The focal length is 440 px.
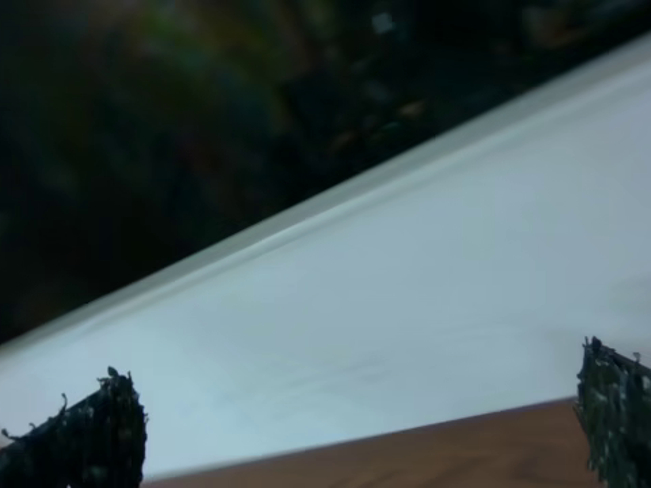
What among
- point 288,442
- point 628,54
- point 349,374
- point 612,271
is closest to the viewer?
point 628,54

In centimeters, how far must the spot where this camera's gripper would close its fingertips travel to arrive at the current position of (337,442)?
68.3

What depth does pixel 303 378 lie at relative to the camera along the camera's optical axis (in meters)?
0.661

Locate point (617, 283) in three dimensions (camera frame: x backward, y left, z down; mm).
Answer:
(-465, -320, 44)

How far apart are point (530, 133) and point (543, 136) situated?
12 mm

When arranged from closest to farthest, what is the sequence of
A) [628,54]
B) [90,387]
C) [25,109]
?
[628,54], [90,387], [25,109]

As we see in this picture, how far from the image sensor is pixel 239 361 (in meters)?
0.677

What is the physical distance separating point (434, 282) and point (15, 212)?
112.4 cm

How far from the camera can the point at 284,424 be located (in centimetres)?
72.5

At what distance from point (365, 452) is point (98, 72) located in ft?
4.368

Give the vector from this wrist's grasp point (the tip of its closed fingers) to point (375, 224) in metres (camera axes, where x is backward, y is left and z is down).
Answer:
(-0.413, -0.054, -0.057)

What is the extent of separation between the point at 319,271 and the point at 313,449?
1.155 feet

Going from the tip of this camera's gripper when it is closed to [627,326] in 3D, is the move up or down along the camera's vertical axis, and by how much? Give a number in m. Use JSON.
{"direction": "down", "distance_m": 0.060}

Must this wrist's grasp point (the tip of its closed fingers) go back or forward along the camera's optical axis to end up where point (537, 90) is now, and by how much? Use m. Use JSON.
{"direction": "forward", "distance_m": 0.326}

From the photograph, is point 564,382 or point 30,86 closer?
point 564,382

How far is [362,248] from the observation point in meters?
0.528

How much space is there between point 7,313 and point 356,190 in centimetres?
98.0

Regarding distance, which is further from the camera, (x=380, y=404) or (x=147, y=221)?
(x=147, y=221)

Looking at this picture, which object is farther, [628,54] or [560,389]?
[560,389]

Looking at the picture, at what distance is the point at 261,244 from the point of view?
0.570 metres

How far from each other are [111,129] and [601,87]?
1342mm

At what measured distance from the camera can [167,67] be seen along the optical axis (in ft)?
4.937

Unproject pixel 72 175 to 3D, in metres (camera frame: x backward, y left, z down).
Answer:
(-1.265, 0.712, -0.194)

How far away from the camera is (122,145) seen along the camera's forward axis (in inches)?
53.94

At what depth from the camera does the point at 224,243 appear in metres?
0.610

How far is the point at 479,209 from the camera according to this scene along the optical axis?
0.467 m

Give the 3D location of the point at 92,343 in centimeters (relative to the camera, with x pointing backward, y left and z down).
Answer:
(-74.8, 38.7, 16.6)
